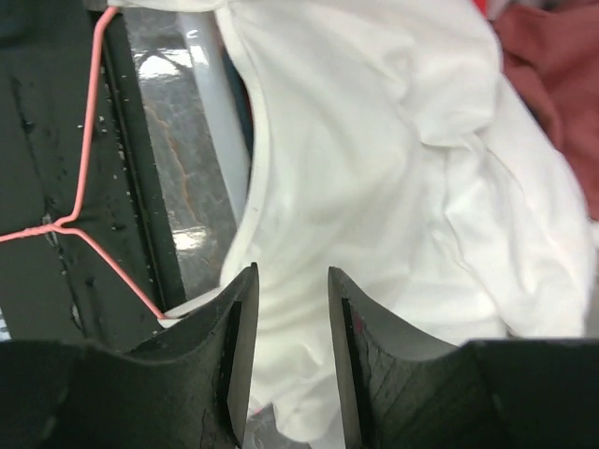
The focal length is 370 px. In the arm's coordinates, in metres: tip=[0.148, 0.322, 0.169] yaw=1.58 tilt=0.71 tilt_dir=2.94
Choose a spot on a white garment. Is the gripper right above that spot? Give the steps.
White garment: pixel (406, 173)
Spot straight below the gripper: (280, 254)
Error right in the picture ≈ 0.060 m
Error up in the picture ≈ 0.040 m
Picture right, in the arm's axes = (cos(yaw), sin(yaw)) = (cos(1.58), sin(1.58)) = (-0.009, 1.000)
Picture up, in the arm's axes = (-sin(yaw), cos(yaw)) = (-1.000, -0.009)
Move = error right × picture right + error up × picture up = 0.060 × (-0.009, 1.000) + 0.040 × (-1.000, -0.009) = (-0.041, 0.060) m
Goal = tip + move = (0.148, 0.322) + (-0.041, 0.060) = (0.107, 0.382) m
Length of the move = √((-0.041)² + 0.060²) = 0.073 m
Lined up (within 0.02 m)? 0.073 ≥ 0.02, so no
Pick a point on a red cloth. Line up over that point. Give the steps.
Red cloth: pixel (549, 46)
Spot straight below the gripper: (280, 254)
Error right in the picture ≈ 0.146 m
Error up in the picture ≈ 0.106 m
Picture right, in the arm's axes = (cos(yaw), sin(yaw)) = (cos(1.58), sin(1.58)) = (-0.009, 1.000)
Picture up, in the arm's axes = (-sin(yaw), cos(yaw)) = (-1.000, -0.009)
Move = error right × picture right + error up × picture up = 0.146 × (-0.009, 1.000) + 0.106 × (-1.000, -0.009) = (-0.107, 0.145) m
Goal = tip + move = (0.148, 0.322) + (-0.107, 0.145) = (0.041, 0.467) m
Length of the move = √((-0.107)² + 0.145²) = 0.180 m
Lined up already (within 0.02 m)? 0.180 ≥ 0.02, so no
